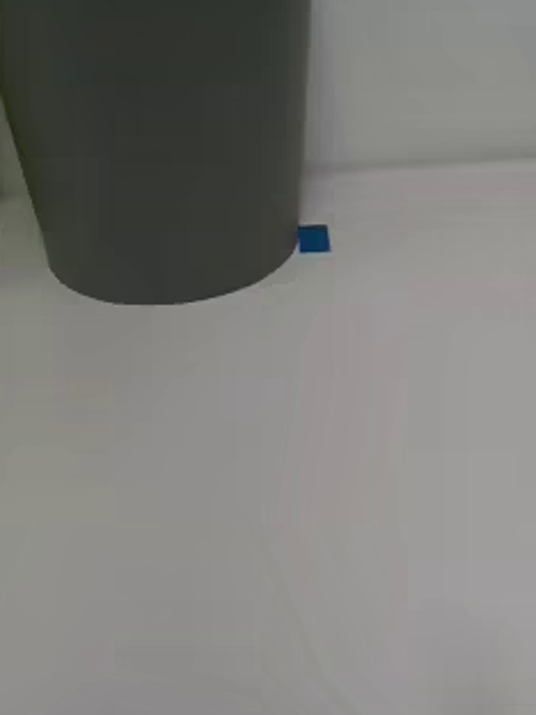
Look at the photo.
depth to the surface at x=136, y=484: 0.40m
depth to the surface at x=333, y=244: 0.57m
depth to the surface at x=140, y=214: 0.49m
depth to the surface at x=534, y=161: 0.64m
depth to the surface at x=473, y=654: 0.31m
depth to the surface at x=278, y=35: 0.45m
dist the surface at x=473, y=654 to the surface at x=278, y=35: 0.31m
